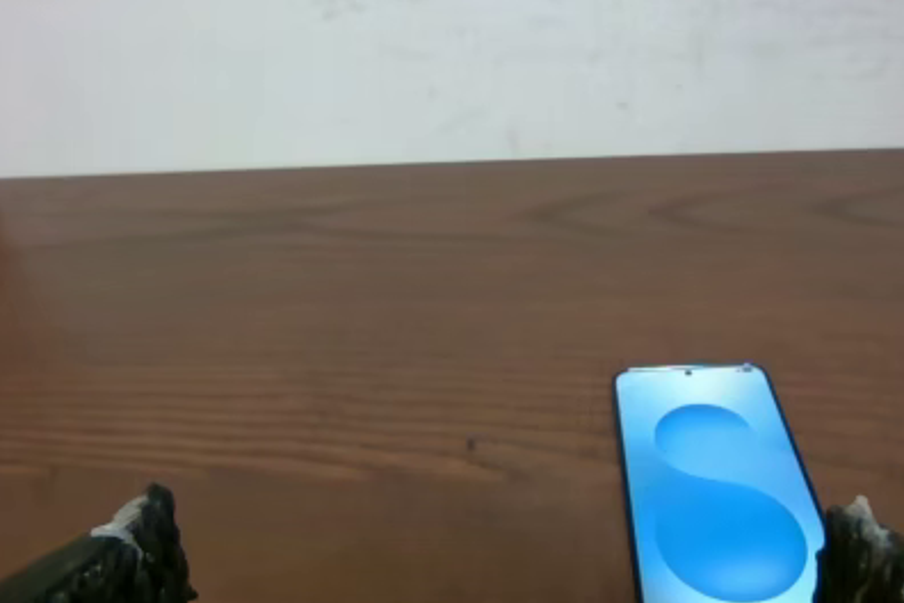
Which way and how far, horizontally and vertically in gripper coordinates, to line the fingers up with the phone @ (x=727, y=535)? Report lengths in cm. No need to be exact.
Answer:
8 to the right, then 13 down
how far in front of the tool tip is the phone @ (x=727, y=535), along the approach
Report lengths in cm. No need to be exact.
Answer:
14
